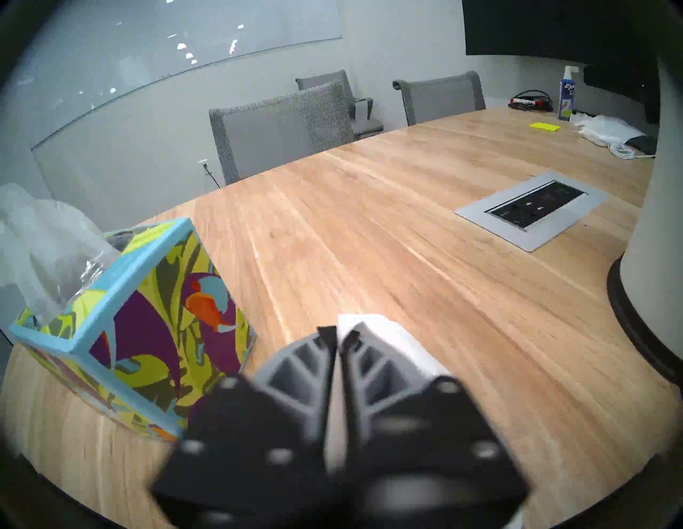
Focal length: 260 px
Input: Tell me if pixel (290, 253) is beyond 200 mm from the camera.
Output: yes
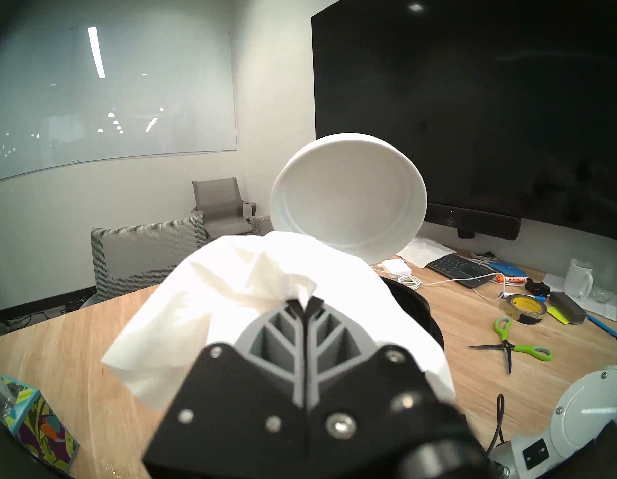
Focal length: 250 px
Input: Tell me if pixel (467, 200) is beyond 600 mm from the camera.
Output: yes
